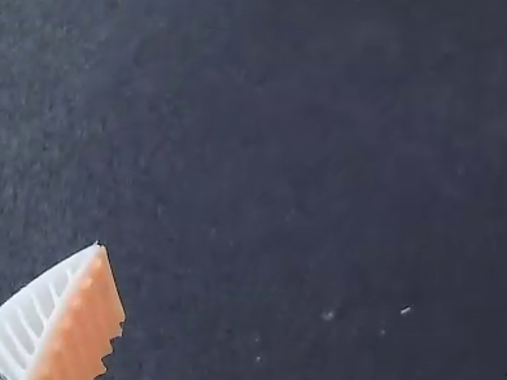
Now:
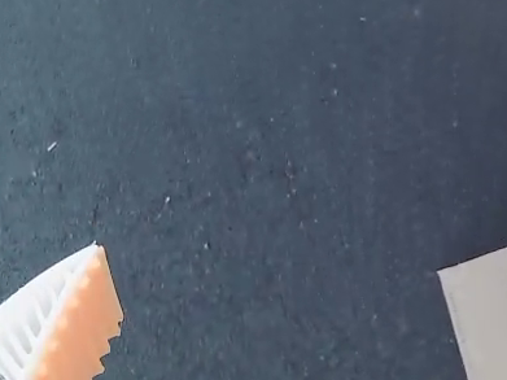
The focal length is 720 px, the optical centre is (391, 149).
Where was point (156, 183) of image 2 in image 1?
[502, 358]
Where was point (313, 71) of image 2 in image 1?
out of view
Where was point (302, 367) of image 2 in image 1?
out of view
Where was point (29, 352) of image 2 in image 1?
on the gripper
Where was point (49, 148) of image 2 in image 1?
[403, 310]
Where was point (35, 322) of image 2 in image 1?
on the gripper
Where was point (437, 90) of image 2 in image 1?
out of view
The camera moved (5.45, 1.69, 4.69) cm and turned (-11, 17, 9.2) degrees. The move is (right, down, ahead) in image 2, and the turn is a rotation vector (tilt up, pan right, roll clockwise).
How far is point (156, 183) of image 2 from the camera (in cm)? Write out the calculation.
Match in image 1: (502, 358)
Lens distortion: too large to triangulate
Depth: about 25.0 cm
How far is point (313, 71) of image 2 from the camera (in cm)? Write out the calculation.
Match in image 1: out of view, so can't triangulate
Depth: about 27.2 cm
